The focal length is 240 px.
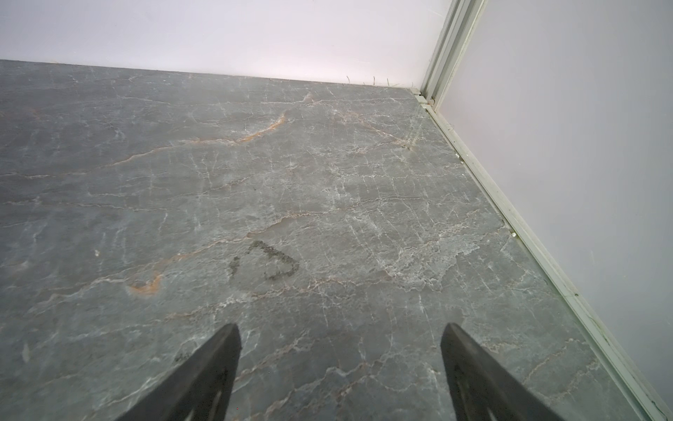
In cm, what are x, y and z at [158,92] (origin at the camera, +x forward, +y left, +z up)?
(29.9, 23.0, 13.1)

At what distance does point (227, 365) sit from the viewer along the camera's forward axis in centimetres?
9.6

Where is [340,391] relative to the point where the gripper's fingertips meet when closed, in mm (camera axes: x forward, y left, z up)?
(43, -1, -52)

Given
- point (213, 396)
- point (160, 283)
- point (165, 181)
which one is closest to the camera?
point (213, 396)

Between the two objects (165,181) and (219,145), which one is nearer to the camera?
(165,181)

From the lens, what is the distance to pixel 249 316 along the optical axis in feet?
0.51

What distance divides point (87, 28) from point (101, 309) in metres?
0.38

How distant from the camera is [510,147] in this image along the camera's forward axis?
1.047ft

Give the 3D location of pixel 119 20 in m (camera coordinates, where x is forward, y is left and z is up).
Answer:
(0.315, 0.294, 0.226)

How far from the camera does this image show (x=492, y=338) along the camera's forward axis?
0.17 metres

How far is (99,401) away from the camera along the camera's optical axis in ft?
0.40

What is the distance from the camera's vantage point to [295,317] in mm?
158

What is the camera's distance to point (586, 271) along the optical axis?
24.7 centimetres

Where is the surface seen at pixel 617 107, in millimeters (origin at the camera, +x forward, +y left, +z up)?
(218, -257, 83)

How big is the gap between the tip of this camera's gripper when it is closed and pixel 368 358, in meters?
0.07

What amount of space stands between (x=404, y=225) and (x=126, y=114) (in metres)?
0.32

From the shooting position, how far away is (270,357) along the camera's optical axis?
142mm

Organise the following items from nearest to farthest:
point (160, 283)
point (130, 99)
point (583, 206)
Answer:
point (160, 283)
point (583, 206)
point (130, 99)

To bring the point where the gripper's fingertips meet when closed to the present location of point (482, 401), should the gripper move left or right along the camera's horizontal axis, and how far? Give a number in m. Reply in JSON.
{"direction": "right", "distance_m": 0.042}

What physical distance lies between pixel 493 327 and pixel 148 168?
317mm

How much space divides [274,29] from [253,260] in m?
0.33

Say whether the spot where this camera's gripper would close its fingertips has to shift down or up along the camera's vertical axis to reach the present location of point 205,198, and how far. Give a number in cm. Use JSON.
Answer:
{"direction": "up", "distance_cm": 5.4}

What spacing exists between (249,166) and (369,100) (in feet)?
0.71

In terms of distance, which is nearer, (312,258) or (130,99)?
(312,258)

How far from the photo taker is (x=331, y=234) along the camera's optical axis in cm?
20.4

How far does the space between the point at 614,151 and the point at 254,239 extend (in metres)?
0.34

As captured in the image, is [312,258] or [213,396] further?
[312,258]
